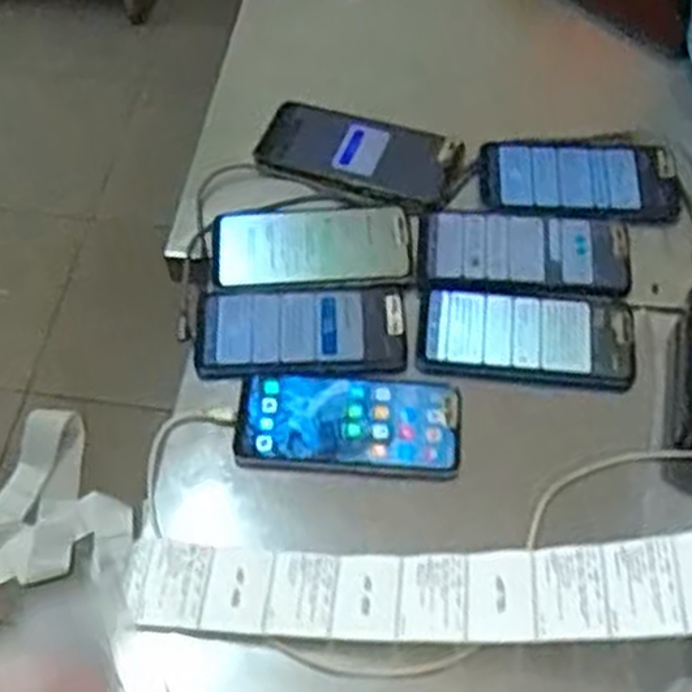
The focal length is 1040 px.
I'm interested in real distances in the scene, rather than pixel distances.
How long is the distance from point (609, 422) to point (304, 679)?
0.283 meters

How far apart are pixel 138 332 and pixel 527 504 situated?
127.7 centimetres

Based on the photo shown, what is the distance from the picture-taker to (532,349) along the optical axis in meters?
0.790

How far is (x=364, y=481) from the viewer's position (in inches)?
28.95

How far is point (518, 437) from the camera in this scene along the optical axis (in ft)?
2.468

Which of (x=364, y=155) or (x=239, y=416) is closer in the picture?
(x=239, y=416)

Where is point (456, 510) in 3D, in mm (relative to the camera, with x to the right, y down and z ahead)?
(75, 112, 713)

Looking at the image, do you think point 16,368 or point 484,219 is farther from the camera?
point 16,368

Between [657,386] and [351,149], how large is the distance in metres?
0.319

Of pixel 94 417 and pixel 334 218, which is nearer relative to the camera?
pixel 334 218

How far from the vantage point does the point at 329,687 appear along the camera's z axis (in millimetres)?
666

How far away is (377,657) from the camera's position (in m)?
0.671

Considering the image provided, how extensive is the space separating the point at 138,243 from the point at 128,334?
0.198 metres

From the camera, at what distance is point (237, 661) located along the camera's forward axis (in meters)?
0.674

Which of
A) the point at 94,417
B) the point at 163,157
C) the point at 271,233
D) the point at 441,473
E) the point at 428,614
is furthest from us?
the point at 163,157

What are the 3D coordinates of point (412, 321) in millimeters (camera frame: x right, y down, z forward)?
(51, -19, 806)

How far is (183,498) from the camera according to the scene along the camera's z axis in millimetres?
731

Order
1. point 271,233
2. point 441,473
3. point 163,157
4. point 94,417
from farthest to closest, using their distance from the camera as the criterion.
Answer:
point 163,157
point 94,417
point 271,233
point 441,473

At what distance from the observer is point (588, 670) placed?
0.638 metres

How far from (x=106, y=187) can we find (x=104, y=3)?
1.686 feet

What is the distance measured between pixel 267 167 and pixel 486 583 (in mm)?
404

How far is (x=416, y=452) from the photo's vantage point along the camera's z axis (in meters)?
0.743

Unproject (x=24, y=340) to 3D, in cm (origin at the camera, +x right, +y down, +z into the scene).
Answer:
(-59.0, -0.9, 188.4)
